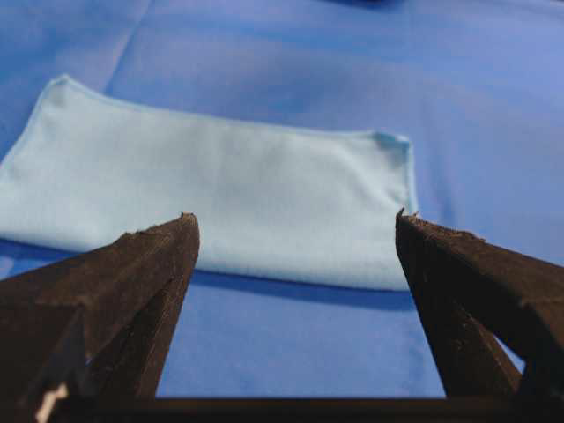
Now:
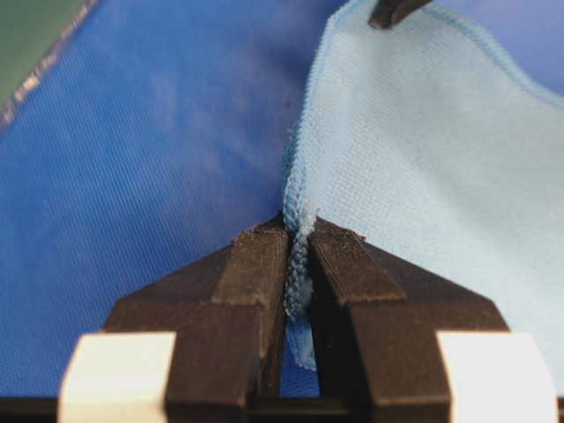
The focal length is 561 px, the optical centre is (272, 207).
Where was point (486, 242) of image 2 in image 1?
[107, 168]
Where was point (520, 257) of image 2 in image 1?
[126, 173]
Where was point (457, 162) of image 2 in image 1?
[92, 137]
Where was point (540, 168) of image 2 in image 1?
[137, 136]
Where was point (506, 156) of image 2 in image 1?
[119, 133]
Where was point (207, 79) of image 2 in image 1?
out of view
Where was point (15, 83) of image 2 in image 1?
out of view
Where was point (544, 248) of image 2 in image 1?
[138, 168]
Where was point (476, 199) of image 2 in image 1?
[102, 151]
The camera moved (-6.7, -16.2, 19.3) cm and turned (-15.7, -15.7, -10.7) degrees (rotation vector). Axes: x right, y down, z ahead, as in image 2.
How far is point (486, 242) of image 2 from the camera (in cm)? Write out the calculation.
Same point in image 1: (107, 168)
Lens distortion: small
Without the rotation = (107, 168) rotated by (15.7, 15.7, 10.7) degrees = (285, -6)
Shift in y = -6 − 242 = -248 px
Pixels from centre = -6 − 207 = -213 px
Depth = (focal length × move down − pixels from centre × move ahead) / shift = (561 × (-16.2) − (-213) × 19.3) / (-248) = (-9088.2 − (-4110.9)) / (-248) = -4977.3 / (-248) = 20.1 cm
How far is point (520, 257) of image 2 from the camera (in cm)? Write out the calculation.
Same point in image 1: (126, 173)
Lens distortion: small
Without the rotation = (126, 173) rotated by (15.7, 15.7, 10.7) degrees = (303, 2)
Shift in y = 2 − 257 = -255 px
Pixels from centre = 2 − 207 = -205 px
Depth = (focal length × move down − pixels from centre × move ahead) / shift = (561 × (-16.2) − (-205) × 19.3) / (-255) = (-9088.2 − (-3956.5)) / (-255) = -5131.7 / (-255) = 20.1 cm
